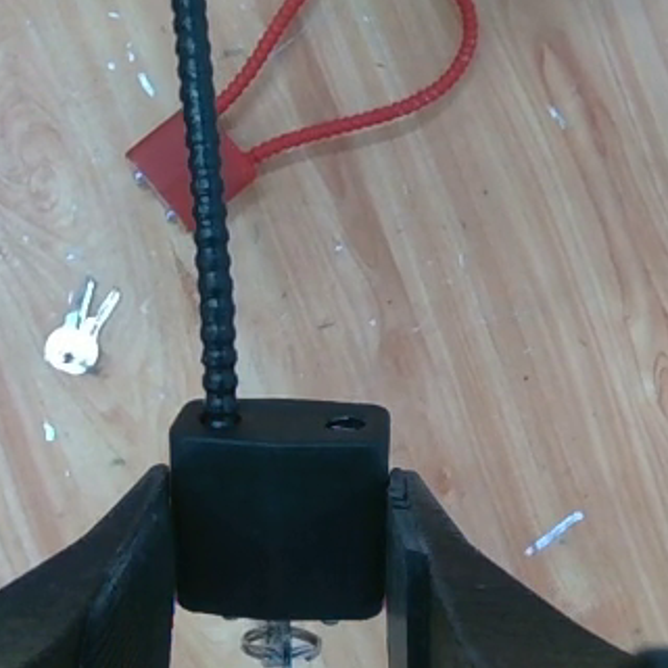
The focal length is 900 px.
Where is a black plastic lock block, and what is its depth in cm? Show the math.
Location: (280, 479)
Endpoints: (279, 399), (279, 618)
Apparent size = 618 - 399 = 219 px
True size ~ 3.4 cm
Depth = focal length * true size / apparent size = 900 * 3.4 / 219 = 14.0 cm
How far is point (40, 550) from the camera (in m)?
0.308
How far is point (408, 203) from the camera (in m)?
0.330
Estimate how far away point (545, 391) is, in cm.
33.8
